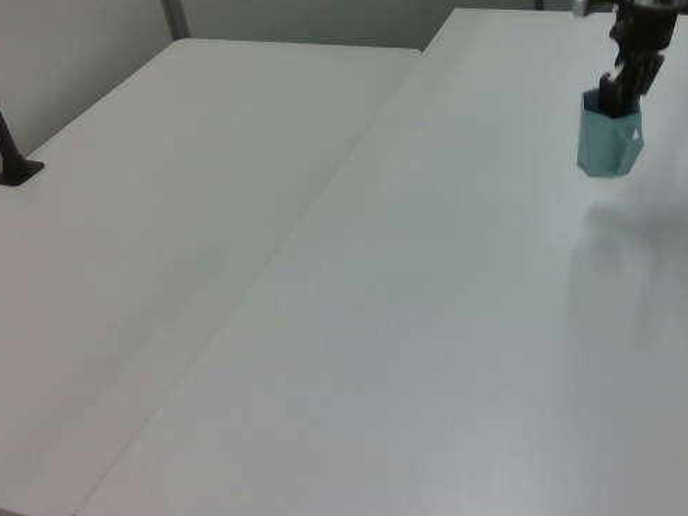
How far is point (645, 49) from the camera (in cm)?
109.2
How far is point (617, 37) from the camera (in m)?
1.108
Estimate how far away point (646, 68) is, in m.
1.142
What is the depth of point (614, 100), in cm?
114.6
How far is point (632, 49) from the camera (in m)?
1.096
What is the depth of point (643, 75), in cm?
115.0
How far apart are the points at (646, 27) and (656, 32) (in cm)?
1.5
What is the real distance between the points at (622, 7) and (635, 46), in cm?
5.2
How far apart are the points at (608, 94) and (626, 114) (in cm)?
4.9
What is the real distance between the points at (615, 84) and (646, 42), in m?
0.064
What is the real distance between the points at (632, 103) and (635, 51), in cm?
9.3
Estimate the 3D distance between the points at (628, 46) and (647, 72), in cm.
6.7
